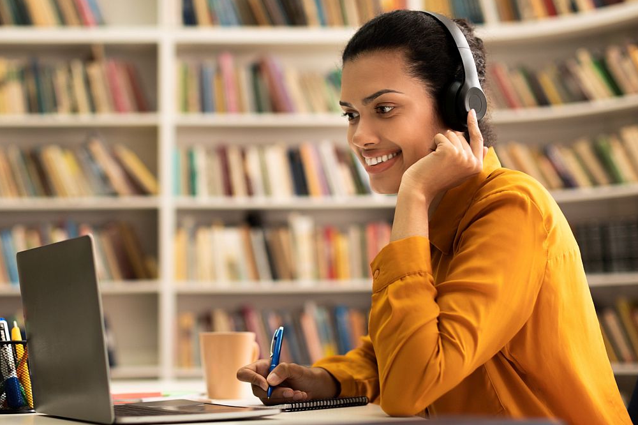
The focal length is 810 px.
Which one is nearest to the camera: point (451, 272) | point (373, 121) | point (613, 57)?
point (451, 272)

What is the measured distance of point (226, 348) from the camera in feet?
4.55

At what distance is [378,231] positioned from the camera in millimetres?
3697

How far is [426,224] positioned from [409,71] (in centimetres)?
30

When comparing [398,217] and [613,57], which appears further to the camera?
[613,57]

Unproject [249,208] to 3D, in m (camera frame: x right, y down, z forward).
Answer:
(-0.32, -0.02, 3.77)

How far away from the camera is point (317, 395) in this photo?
4.29 feet

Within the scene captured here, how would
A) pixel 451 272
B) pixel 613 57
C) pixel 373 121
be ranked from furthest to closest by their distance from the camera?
pixel 613 57 > pixel 373 121 > pixel 451 272

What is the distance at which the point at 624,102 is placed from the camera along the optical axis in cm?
348

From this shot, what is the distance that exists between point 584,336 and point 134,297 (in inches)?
117

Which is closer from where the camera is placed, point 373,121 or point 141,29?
point 373,121

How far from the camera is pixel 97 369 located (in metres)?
0.97

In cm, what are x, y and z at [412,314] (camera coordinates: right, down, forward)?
(12, 13, 107)

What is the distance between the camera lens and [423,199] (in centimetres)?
121

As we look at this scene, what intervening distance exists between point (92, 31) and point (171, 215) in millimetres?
916

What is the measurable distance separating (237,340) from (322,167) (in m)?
2.40

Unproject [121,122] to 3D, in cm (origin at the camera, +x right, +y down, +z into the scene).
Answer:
(-89, -41, 366)

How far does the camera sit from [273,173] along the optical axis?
3715 millimetres

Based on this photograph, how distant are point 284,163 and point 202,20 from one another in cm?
76

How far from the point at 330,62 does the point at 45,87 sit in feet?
4.42

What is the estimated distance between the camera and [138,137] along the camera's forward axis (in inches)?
154

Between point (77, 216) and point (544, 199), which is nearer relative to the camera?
point (544, 199)

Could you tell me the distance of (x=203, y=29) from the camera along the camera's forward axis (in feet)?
12.3
